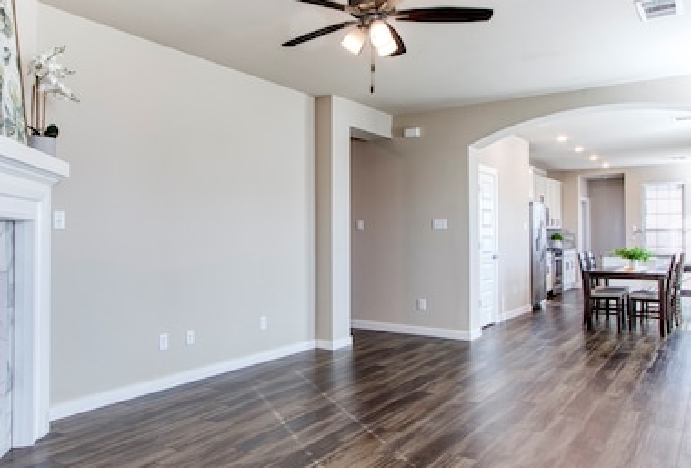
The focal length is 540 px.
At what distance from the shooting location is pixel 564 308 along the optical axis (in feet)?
29.0

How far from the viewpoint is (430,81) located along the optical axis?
17.3 ft

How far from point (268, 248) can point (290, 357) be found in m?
1.12

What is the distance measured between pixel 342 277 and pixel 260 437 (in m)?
2.80

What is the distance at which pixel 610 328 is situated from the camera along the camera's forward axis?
22.7ft

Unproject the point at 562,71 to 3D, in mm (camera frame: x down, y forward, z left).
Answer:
(-1494, 4906, -2015)

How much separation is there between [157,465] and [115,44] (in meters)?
2.92

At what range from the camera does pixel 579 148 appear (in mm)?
9430

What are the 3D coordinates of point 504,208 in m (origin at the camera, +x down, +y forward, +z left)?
(-0.37, 7.83, -2.35)

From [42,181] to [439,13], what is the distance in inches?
97.1

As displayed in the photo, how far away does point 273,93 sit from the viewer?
540 cm

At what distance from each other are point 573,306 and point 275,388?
6.45 meters

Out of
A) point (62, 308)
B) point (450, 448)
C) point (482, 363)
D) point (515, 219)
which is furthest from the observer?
point (515, 219)

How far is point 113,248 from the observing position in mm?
3977

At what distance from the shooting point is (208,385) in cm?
444

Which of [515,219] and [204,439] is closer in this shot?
[204,439]

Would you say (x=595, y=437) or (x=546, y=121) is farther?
(x=546, y=121)

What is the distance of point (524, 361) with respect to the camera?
5.17m

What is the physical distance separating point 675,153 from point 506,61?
24.0 ft

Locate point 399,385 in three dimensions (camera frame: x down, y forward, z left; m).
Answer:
(1.25, 4.42, -0.45)

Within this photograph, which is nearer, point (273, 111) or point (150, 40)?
point (150, 40)

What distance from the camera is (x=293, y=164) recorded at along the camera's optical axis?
564 cm

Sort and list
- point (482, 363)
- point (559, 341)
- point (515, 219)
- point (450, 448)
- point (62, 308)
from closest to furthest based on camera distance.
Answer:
point (450, 448)
point (62, 308)
point (482, 363)
point (559, 341)
point (515, 219)
